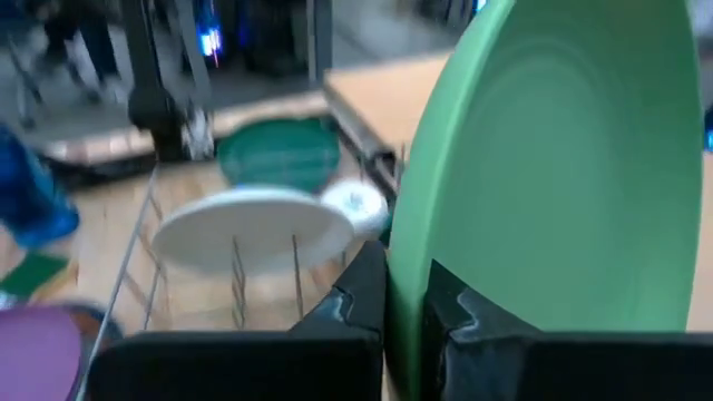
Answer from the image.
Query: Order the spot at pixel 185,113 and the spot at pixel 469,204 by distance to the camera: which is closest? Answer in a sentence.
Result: The spot at pixel 469,204 is closer.
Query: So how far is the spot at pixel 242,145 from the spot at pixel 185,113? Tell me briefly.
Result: 13.9 cm or so.
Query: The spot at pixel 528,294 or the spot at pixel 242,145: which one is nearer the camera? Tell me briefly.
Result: Looks like the spot at pixel 528,294.
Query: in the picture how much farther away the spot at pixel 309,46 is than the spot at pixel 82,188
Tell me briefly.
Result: Estimated 221.8 cm.
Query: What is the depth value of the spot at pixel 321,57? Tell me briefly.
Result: About 259.9 cm from the camera.
